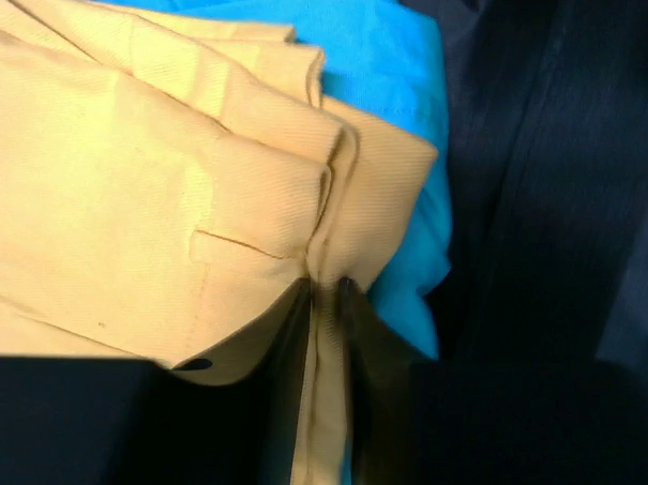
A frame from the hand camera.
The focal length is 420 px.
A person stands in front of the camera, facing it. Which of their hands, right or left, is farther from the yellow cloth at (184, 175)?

left

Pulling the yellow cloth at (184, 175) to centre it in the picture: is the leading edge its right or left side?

right

